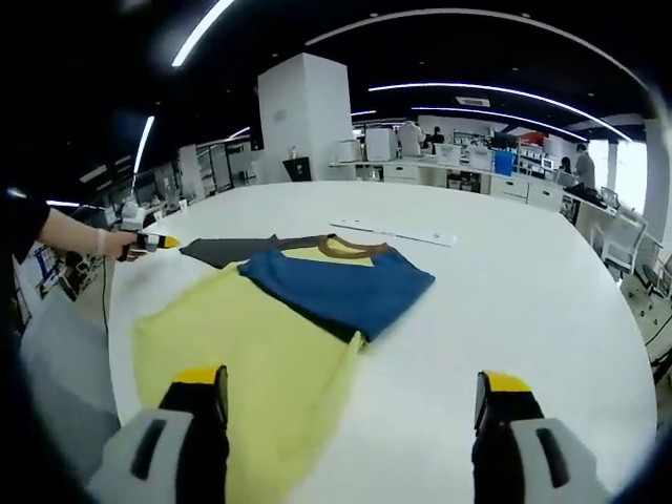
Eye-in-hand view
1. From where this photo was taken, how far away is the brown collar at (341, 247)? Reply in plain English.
Looks like 16.1 inches.
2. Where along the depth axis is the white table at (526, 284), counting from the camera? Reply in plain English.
10.5 inches or so.
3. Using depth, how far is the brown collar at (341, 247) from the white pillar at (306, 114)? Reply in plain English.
It comes to 107.5 inches.
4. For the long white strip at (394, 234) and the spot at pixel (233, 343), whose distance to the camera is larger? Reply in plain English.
It would be the long white strip at (394, 234).
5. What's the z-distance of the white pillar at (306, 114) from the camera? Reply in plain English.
Somewhere near 90.8 inches.
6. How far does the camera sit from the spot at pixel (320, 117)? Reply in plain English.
It's about 96.4 inches away.
